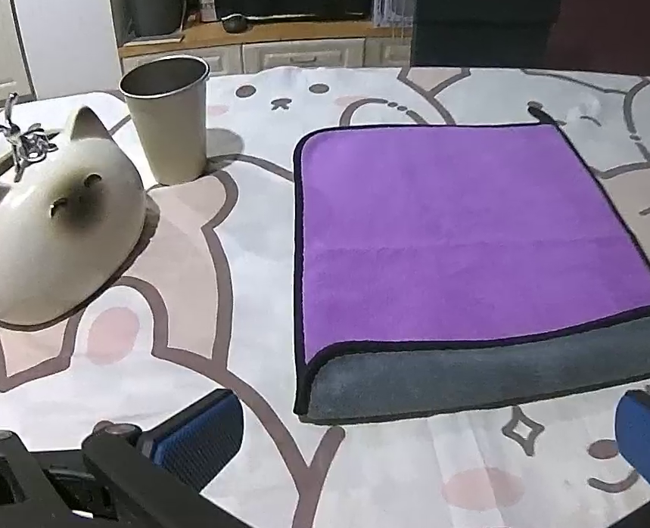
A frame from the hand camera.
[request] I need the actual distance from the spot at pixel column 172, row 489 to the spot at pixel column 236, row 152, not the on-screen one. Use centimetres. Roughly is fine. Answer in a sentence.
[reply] The direct distance between the spot at pixel column 172, row 489 and the spot at pixel column 236, row 152 works out to 51 cm.
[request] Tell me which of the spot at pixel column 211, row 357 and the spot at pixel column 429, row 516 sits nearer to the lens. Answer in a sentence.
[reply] Out of the spot at pixel column 211, row 357 and the spot at pixel column 429, row 516, closest to the camera is the spot at pixel column 429, row 516.
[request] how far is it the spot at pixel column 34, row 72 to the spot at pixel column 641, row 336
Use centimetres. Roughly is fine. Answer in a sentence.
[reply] The real-world distance between the spot at pixel column 34, row 72 and the spot at pixel column 641, row 336 is approximately 244 cm.
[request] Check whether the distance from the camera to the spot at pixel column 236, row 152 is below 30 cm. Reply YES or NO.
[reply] NO
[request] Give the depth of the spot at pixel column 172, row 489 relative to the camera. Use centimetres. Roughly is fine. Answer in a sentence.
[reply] The spot at pixel column 172, row 489 sits 8 cm from the camera.
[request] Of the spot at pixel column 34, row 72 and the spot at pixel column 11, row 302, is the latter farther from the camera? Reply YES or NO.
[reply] NO
